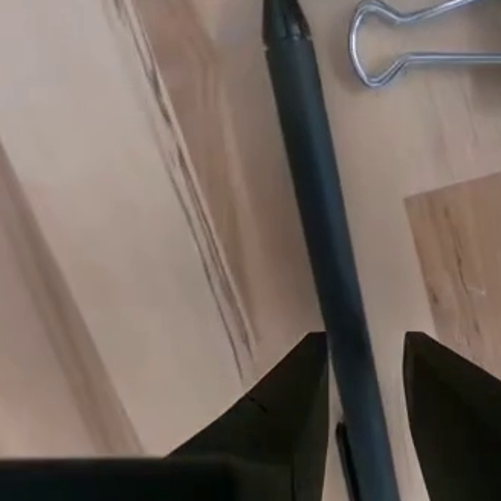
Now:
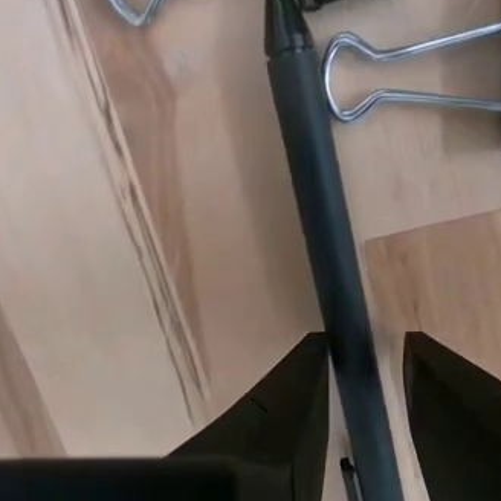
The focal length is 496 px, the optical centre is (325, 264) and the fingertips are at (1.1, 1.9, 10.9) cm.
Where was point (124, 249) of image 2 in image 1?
[175, 216]
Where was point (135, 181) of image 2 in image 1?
[183, 147]
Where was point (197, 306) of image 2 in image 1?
[244, 268]
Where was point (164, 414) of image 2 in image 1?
[215, 372]
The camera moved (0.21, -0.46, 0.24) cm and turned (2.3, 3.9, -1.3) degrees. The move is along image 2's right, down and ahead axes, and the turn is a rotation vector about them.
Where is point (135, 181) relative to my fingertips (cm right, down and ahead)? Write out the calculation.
Match in image 1: (183, 147)
Lens distortion: small
Without the rotation = (183, 147) rotated by (-2.3, -3.9, 1.3) degrees = (150, 162)
Parallax in y = 162 − 181 = -19 px
Pixels from centre = 162 − 264 = -102 px
Depth = (focal length × move down − pixels from centre × move ahead) ÷ parallax = (496 × (-0.46) − (-102) × 0.24) ÷ (-19) = (-228.16 − (-24.48)) ÷ (-19) = -203.68 ÷ (-19) = 10.7 cm
Right of the camera = (x − centre x) × depth ÷ focal length = (135 − 325) × 10.7 ÷ 496 = -4.1 cm
Down from the camera = (y − centre y) × depth ÷ focal length = (181 − 264) × 10.7 ÷ 496 = -1.8 cm
From the fingertips = (right, down, depth) − fingertips = (-4.1, -1.8, 10.7) − (1.1, 1.9, 10.9) = (-5.2, -3.7, -0.2) cm
Would closing now pinch that exact spot? no
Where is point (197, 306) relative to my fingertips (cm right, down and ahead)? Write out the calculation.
Match in image 1: (244, 268)
Lens distortion: small
Without the rotation = (244, 268) rotated by (-2.3, -3.9, 1.3) degrees = (208, 286)
Parallax in y = 286 − 306 = -20 px
Pixels from centre = 286 − 264 = 22 px
Depth = (focal length × move down − pixels from centre × move ahead) ÷ parallax = (496 × (-0.46) − 22 × 0.24) ÷ (-20) = (-228.16 − 5.28) ÷ (-20) = -233.44 ÷ (-20) = 11.7 cm
Right of the camera = (x − centre x) × depth ÷ focal length = (197 − 325) × 11.7 ÷ 496 = -3.0 cm
Down from the camera = (y − centre y) × depth ÷ focal length = (306 − 264) × 11.7 ÷ 496 = 1.0 cm
From the fingertips = (right, down, depth) − fingertips = (-3.0, 1.0, 11.7) − (1.1, 1.9, 10.9) = (-4.1, -0.9, 0.8) cm
Would closing now pinch that exact spot? maybe
